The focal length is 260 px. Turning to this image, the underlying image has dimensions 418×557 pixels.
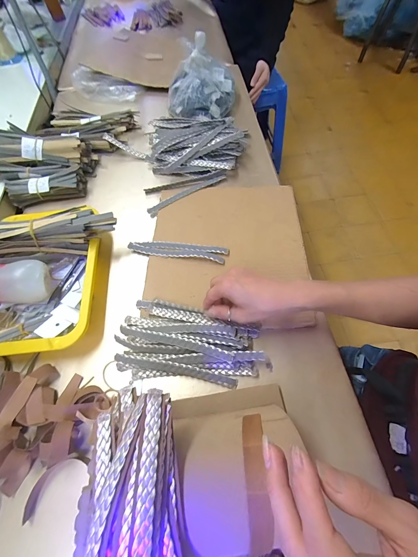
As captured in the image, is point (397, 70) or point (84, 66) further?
point (397, 70)

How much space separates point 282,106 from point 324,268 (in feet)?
2.76

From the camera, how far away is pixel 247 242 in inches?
17.76

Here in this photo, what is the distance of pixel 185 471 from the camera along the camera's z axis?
225 mm

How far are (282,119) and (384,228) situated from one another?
2.544ft

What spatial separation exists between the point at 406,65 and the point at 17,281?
9.229ft

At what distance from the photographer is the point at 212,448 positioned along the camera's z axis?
24.0cm

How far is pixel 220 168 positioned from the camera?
517 mm

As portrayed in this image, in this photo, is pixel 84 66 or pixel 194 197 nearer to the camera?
pixel 194 197

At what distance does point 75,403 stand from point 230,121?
0.56 metres

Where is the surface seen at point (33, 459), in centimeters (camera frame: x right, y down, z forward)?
(-21.4, 22.1, 31.6)

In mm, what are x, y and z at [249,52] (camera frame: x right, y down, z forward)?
(156, -861, 981)

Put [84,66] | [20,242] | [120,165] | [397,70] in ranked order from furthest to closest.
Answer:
[397,70]
[84,66]
[120,165]
[20,242]

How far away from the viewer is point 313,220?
1365 mm

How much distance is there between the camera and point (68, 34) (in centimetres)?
86.6

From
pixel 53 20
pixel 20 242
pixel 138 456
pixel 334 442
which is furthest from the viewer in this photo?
pixel 53 20

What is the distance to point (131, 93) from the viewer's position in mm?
682

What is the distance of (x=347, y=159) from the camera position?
150.0 cm

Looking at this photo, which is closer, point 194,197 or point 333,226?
point 194,197

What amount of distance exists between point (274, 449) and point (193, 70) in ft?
2.44

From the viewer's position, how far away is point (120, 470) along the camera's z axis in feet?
0.68

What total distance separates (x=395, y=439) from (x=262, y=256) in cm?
29.8

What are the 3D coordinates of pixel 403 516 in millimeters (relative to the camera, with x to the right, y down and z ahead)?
(106, 130, 141)
